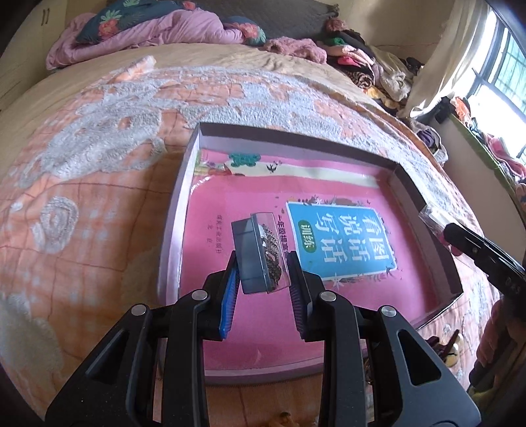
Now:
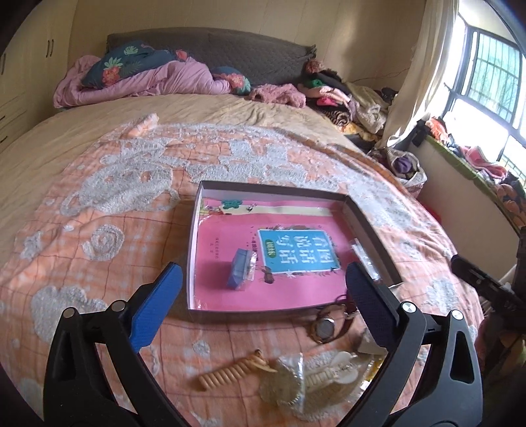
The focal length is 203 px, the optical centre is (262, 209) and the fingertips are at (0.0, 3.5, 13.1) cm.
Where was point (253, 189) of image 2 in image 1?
[276, 139]
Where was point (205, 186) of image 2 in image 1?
[205, 131]
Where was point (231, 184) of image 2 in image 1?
[244, 129]
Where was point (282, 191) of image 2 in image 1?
[316, 146]
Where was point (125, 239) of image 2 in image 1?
[79, 218]
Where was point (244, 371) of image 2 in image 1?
out of view
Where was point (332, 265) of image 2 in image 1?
[387, 264]
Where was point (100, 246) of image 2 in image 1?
[51, 230]
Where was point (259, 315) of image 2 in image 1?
[290, 374]
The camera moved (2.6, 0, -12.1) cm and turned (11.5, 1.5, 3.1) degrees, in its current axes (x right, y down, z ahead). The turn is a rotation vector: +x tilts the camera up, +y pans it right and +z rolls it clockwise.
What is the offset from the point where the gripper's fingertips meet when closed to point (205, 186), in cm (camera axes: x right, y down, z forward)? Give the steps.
In image 1: (205, 131)
Lens distortion: small
With the camera's turn undone = (205, 131) rotated by (-11.5, -1.5, -3.1) degrees = (199, 178)
Shift in y = 178 - 186 = -8 px, too small to triangulate
Depth by eye ≈ 33.7 cm
Right of the camera ≈ -9.8 cm
Down from the camera ≈ -4.0 cm
Offset = (right, down, depth) - fingertips = (-9.8, -4.0, 33.7) - (0.0, 3.5, 13.1) = (-9.8, -7.5, 20.6) cm
Would closing now pinch that exact spot? no
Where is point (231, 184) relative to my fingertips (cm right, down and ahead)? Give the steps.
In image 1: (244, 129)
Lens distortion: too large to triangulate
Depth by eye ≈ 34.6 cm
Right of the camera ≈ -5.4 cm
Down from the camera ≈ -4.4 cm
Offset = (right, down, depth) - fingertips = (-5.4, -4.4, 34.6) - (0.0, 3.5, 13.1) = (-5.4, -7.9, 21.5) cm
Would closing now pinch that exact spot? no
